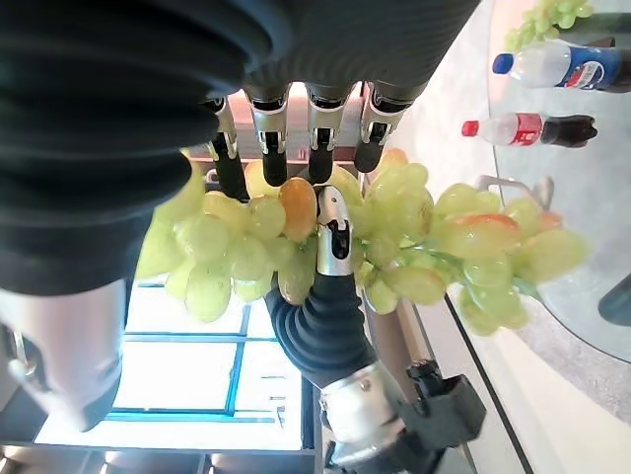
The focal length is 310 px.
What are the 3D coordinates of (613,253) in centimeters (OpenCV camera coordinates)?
(51.4, -0.3, 51.6)

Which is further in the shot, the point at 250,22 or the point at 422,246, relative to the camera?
the point at 422,246

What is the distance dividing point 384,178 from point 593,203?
59.1 cm

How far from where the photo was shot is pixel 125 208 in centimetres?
5.1

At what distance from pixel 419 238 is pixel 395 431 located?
11.2 centimetres

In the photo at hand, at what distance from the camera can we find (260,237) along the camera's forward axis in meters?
0.146

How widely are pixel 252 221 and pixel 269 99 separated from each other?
51 mm

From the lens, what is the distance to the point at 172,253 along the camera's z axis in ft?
0.428

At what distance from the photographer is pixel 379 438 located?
0.597 ft

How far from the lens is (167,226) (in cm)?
12.6

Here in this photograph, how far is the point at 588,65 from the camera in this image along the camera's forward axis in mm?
445

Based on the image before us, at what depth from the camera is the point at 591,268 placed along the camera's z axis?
1.831 feet

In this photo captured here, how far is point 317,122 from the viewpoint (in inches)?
5.76

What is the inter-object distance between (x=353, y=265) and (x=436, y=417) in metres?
0.099

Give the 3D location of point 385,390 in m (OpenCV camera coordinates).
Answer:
(0.050, 0.081, 0.188)

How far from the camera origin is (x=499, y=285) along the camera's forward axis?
16.4 cm

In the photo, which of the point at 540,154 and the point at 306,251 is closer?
the point at 306,251

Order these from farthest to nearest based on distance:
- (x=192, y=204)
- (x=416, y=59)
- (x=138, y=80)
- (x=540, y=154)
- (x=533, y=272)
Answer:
(x=540, y=154) → (x=533, y=272) → (x=192, y=204) → (x=416, y=59) → (x=138, y=80)

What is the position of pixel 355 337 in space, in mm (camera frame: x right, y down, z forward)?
(30, 46, 176)

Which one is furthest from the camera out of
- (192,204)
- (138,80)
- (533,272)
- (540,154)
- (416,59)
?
(540,154)

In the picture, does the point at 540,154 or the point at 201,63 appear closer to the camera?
the point at 201,63

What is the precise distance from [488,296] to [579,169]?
60.3 centimetres

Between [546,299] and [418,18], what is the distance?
0.785 metres
